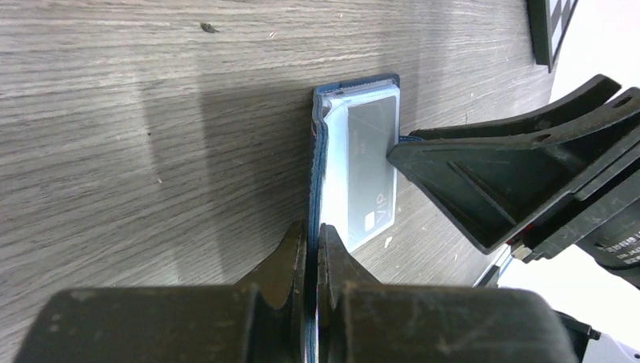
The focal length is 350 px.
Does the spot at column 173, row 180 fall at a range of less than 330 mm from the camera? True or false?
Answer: True.
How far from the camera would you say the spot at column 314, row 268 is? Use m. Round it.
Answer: 0.12 m.
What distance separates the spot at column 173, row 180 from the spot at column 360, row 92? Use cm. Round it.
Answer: 11 cm.
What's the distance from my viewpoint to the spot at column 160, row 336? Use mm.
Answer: 31 mm.
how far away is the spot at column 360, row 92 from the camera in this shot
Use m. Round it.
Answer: 0.19 m.
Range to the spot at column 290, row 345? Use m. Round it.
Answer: 0.08 m.
